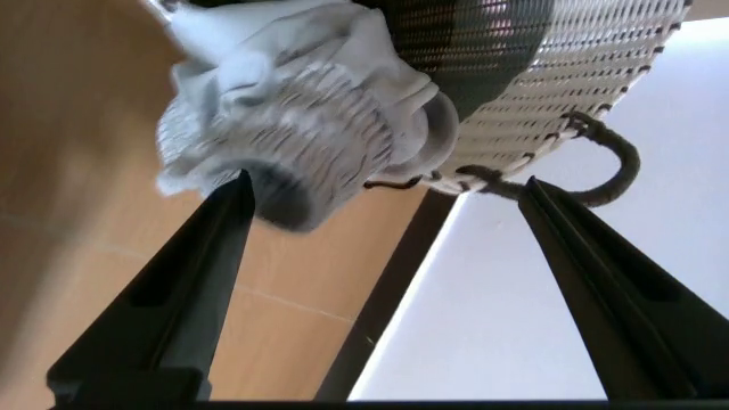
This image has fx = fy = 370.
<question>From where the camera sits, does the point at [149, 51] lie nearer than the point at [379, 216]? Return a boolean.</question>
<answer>True</answer>
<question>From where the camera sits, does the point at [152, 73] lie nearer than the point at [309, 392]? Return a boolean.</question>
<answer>True</answer>
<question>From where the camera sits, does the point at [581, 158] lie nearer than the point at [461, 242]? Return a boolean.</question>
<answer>True</answer>
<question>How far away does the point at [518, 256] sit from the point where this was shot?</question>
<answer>That's 68.5cm.</answer>
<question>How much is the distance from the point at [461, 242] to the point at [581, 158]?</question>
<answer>The distance is about 27.4cm.</answer>
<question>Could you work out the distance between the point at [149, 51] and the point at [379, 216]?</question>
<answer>About 48.9cm, straight-line.</answer>
